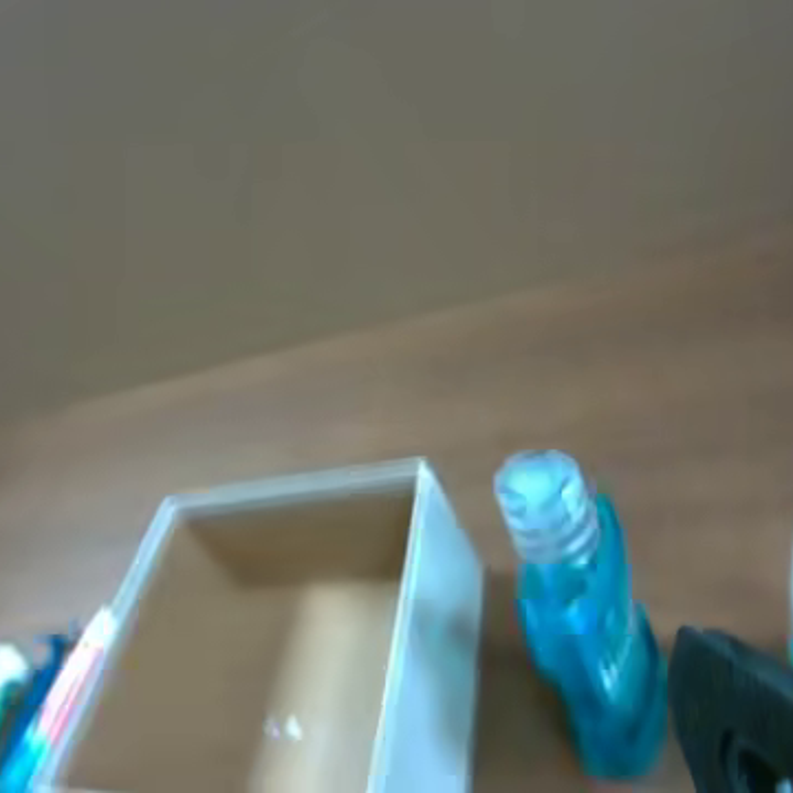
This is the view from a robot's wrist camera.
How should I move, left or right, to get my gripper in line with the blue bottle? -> Right.
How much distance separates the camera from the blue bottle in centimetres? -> Approx. 27.3 cm.
